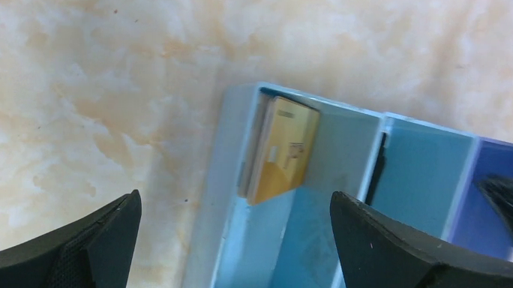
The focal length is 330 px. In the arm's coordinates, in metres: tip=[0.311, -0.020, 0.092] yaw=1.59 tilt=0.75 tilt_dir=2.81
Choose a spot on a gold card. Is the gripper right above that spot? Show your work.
Gold card: at (289, 126)
Spot straight below the gripper: (222, 188)
Gap right in the image ≈ 0.041 m
Gap up in the image ≈ 0.031 m
Image right, in the arm's axes = (cos(yaw), sin(yaw)) = (cos(1.59), sin(1.59)) = (-0.019, 1.000)
Image up, in the arm's axes = (-sin(yaw), cos(yaw)) = (-1.000, -0.019)
Move = gap right × image right + gap up × image up = 0.041 × (-0.019, 1.000) + 0.031 × (-1.000, -0.019) = (-0.032, 0.040) m
Target = tip + move = (0.311, -0.020) + (-0.032, 0.040) = (0.279, 0.020) m
Length of the move = √((-0.032)² + 0.040²) = 0.051 m
Lined up (within 0.02 m)? 0.051 ≥ 0.02, so no
